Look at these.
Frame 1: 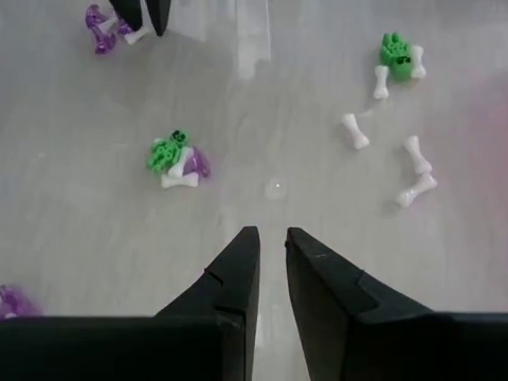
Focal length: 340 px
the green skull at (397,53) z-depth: 22.3 cm
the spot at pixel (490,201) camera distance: 18.6 cm
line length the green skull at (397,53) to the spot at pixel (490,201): 10.8 cm
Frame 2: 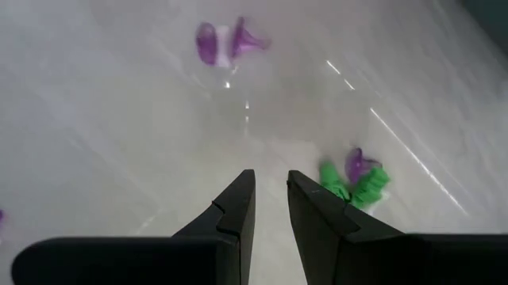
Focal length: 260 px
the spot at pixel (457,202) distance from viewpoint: 16.7 cm
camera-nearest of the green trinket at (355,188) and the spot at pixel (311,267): the spot at pixel (311,267)
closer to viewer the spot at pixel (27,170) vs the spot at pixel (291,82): the spot at pixel (291,82)
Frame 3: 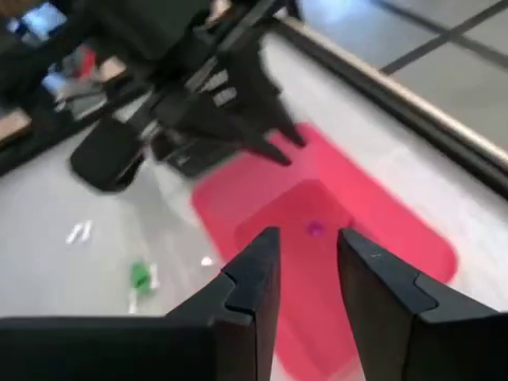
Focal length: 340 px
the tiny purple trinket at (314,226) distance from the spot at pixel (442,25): 190.6 cm
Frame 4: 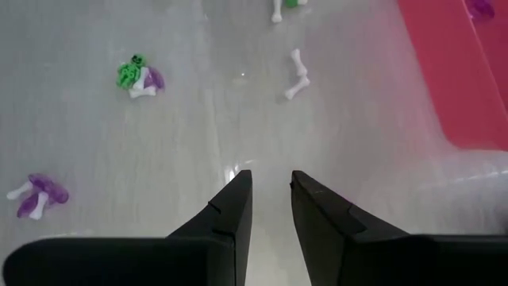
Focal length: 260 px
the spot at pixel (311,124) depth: 21.9 cm
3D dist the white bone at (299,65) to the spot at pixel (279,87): 2.6 cm
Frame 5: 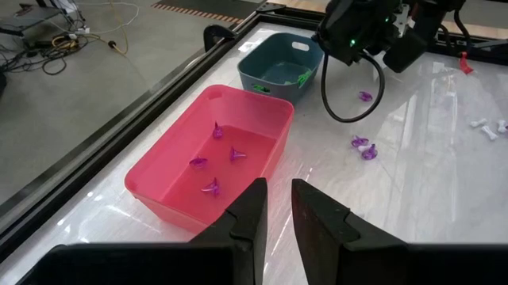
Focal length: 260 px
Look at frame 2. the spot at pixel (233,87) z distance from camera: 16.6 cm
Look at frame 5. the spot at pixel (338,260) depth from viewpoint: 6.1 cm
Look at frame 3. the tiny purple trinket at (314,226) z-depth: 31.4 cm
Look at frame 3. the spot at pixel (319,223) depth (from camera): 31.5 cm
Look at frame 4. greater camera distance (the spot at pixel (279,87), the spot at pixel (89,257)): the spot at pixel (279,87)
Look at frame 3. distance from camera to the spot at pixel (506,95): 132.5 cm
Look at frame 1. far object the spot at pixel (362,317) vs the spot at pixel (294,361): the spot at pixel (294,361)
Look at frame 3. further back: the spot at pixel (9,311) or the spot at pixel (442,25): the spot at pixel (442,25)
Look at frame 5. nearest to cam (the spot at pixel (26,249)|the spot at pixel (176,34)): the spot at pixel (26,249)
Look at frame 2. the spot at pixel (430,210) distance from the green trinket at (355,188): 5.4 cm
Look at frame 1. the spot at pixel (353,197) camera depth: 19.9 cm
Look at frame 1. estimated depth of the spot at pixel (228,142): 22.8 cm
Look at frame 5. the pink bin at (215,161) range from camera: 34.5 cm
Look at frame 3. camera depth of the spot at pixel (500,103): 131.0 cm
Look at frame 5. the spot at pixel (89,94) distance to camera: 188.6 cm
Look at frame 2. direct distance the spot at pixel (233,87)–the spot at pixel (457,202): 16.4 cm
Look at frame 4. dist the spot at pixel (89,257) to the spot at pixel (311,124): 20.1 cm
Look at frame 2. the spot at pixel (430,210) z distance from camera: 17.1 cm
